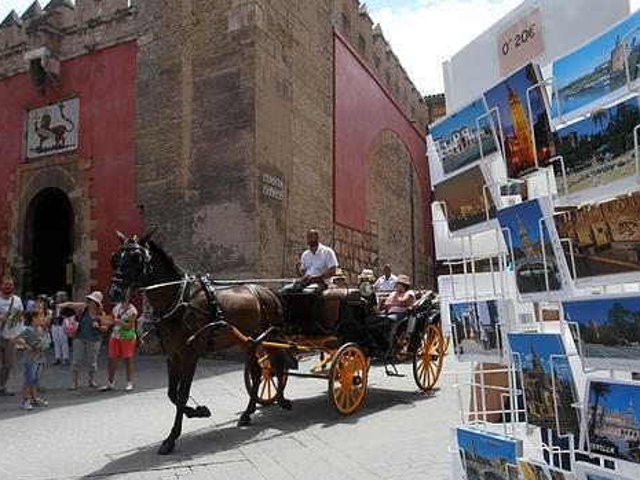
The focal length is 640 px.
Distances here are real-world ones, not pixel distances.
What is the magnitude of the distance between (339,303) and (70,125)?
1016cm

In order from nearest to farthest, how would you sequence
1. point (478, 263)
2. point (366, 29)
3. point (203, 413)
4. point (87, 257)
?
point (478, 263) < point (203, 413) < point (87, 257) < point (366, 29)

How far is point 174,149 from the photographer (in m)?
12.4

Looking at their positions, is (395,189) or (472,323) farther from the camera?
(395,189)

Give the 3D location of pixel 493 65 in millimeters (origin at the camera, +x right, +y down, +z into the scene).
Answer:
(686, -691, 2516)

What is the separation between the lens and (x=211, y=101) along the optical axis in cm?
1218

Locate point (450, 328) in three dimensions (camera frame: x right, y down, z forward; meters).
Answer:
(0.53, 0.36, 2.58)

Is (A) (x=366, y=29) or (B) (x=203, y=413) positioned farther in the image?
(A) (x=366, y=29)

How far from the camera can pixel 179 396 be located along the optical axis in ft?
17.5

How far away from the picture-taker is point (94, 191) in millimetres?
13864

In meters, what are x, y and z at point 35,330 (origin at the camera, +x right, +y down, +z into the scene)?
(-3.41, 1.09, 7.70)

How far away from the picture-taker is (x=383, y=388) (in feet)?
26.3

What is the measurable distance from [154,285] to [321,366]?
2.13m

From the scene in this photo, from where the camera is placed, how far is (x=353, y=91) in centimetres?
1680

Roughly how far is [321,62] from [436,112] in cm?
1558

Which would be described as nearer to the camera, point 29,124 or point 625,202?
point 625,202

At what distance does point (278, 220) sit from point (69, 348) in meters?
5.16

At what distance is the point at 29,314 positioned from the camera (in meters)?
8.31

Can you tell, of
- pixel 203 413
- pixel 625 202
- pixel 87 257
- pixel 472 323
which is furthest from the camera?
pixel 87 257

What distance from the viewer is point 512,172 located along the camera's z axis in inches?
86.6

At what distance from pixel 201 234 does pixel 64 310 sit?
2.79 m

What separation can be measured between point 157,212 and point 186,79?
8.74 ft

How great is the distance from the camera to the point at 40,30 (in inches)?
561
